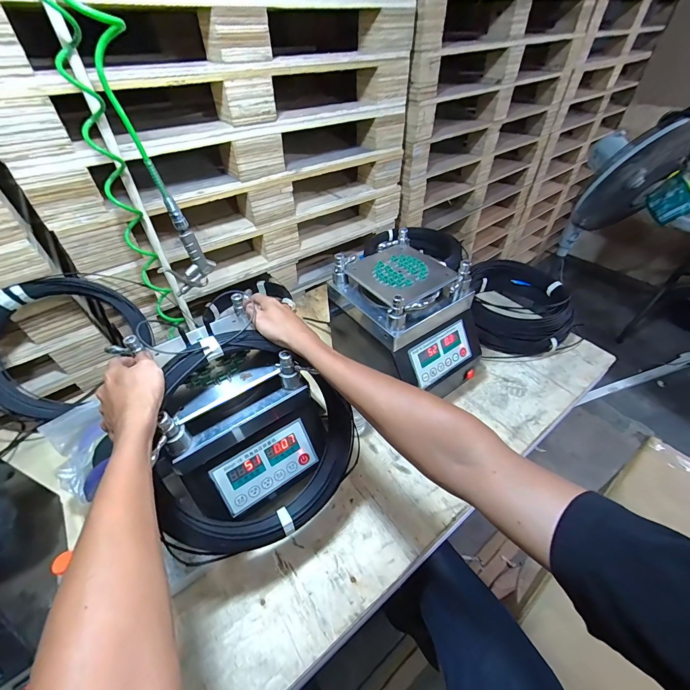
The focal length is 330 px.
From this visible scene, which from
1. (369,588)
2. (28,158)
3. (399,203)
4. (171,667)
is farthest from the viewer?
(399,203)

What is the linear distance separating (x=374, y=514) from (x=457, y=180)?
141.7cm

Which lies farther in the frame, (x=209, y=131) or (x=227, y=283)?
(x=227, y=283)

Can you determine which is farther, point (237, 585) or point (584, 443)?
point (584, 443)

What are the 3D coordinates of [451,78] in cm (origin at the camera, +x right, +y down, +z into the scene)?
(43.3, -108.6, 134.6)

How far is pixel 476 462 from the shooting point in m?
0.298

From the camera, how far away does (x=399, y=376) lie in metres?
0.623

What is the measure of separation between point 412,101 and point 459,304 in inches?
29.39

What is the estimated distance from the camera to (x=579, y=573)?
22.4 centimetres

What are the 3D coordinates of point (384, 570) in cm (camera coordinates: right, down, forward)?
(6.4, 36.9, 53.9)

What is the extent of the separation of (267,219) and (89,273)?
0.457 metres

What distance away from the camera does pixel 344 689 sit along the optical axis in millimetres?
968

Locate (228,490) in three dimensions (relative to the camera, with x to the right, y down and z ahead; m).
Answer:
(-0.172, 0.216, 0.488)

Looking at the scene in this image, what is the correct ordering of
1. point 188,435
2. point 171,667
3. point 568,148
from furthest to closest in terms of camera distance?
point 568,148, point 188,435, point 171,667

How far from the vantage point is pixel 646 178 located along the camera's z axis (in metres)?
1.091

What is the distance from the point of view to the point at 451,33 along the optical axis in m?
1.207

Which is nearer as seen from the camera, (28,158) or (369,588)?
(369,588)

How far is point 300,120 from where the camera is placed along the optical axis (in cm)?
83.2

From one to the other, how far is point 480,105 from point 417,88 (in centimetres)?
44.2

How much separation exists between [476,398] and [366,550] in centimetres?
40.2

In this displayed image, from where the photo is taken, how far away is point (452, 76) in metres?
1.334

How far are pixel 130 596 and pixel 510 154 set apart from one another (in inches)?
76.31

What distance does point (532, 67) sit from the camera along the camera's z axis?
147.7 centimetres
